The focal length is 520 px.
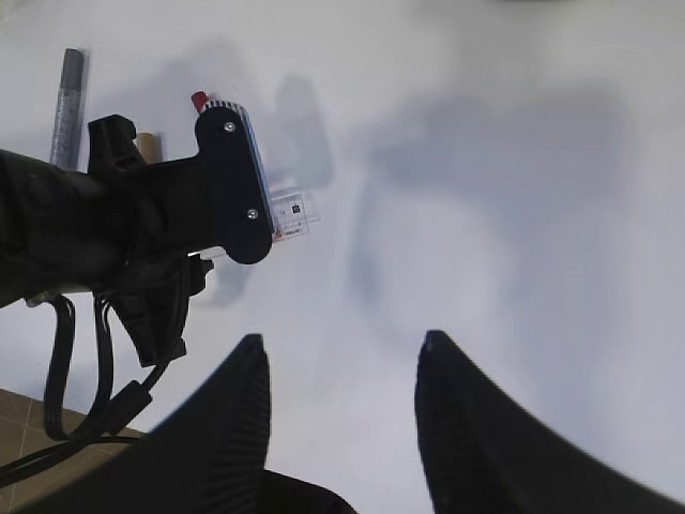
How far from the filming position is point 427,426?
10.7 cm

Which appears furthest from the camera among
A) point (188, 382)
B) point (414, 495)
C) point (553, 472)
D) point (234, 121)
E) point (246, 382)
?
point (188, 382)

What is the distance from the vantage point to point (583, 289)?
1.164 feet

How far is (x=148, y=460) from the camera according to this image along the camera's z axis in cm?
7.0

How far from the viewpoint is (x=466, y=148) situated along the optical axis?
375 millimetres

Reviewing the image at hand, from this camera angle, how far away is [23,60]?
0.450m

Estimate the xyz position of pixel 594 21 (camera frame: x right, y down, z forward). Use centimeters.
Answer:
(17.1, -14.7, 36.3)

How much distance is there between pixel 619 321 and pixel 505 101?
0.167m

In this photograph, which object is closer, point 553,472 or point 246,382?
point 553,472

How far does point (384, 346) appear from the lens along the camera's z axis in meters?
0.378

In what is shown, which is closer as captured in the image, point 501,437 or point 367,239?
point 501,437

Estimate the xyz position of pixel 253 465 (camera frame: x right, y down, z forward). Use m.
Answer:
(-0.017, 0.043, 0.100)

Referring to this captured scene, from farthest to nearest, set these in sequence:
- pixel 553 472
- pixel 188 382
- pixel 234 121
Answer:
pixel 188 382 → pixel 234 121 → pixel 553 472

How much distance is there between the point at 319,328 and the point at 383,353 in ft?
0.166

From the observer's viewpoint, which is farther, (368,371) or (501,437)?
(368,371)

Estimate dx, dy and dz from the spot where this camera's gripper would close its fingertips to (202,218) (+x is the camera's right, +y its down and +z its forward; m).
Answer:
(-0.067, -0.034, 0.130)

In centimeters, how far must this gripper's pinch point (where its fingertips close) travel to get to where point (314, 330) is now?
27.2

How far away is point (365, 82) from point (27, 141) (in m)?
0.289

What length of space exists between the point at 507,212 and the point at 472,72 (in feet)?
0.340

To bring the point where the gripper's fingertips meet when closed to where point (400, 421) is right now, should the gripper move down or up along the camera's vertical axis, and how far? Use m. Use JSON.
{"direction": "down", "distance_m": 0.105}

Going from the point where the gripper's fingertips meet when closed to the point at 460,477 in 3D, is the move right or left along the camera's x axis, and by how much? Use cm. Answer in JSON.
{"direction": "right", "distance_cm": 2.0}

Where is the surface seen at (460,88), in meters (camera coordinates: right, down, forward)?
(0.083, -0.106, 0.378)

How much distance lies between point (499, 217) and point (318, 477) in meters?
0.227

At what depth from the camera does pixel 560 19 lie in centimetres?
36.7

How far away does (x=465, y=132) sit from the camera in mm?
375

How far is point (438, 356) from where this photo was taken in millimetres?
103

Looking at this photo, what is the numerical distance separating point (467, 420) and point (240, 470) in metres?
0.039
